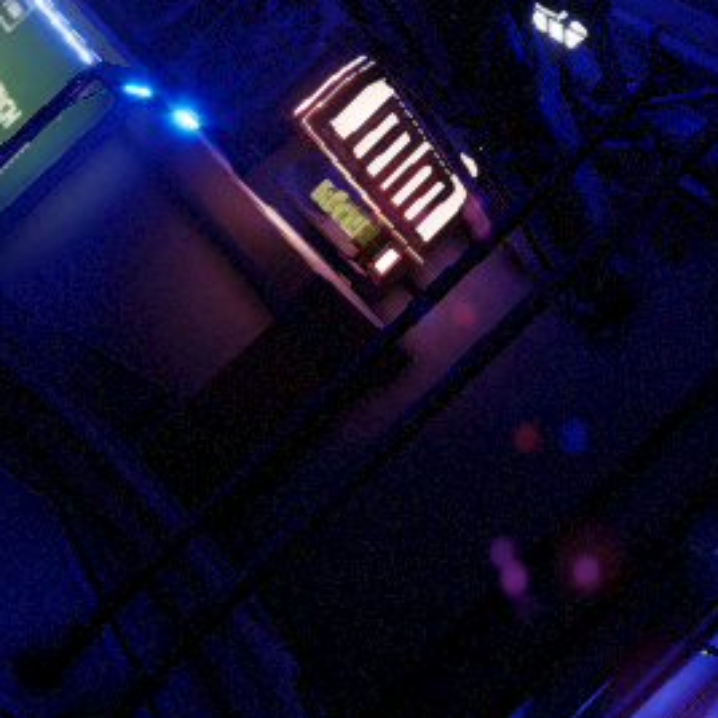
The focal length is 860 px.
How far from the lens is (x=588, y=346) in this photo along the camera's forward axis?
579 inches

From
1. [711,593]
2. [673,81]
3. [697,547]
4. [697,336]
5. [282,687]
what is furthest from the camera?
[711,593]

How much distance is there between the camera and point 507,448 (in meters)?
14.7

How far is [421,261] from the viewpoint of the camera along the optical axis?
15.9 metres

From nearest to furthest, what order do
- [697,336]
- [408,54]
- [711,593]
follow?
[408,54], [697,336], [711,593]

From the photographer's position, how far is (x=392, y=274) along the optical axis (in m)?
15.7

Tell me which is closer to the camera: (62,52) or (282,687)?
(282,687)

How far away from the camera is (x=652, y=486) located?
13535mm

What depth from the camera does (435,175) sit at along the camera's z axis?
1470 centimetres

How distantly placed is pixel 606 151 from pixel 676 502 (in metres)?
6.50

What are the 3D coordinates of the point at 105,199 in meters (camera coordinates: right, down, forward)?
(-4.85, -3.16, 18.09)

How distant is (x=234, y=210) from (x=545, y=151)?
21.4 ft

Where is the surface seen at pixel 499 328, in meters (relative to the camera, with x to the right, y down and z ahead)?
(0.36, -0.08, 2.08)

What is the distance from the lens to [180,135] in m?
17.2

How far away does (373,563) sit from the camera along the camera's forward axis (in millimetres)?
15037

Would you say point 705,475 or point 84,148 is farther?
point 84,148

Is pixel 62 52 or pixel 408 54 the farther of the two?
pixel 62 52

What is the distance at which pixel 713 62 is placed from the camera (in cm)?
1344

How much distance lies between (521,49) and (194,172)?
822cm

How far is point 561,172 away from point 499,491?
502 inches

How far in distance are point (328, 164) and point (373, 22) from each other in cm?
839

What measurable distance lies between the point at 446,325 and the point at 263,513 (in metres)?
4.96

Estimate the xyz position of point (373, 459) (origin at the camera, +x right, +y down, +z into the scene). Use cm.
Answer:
(5, 25, 211)
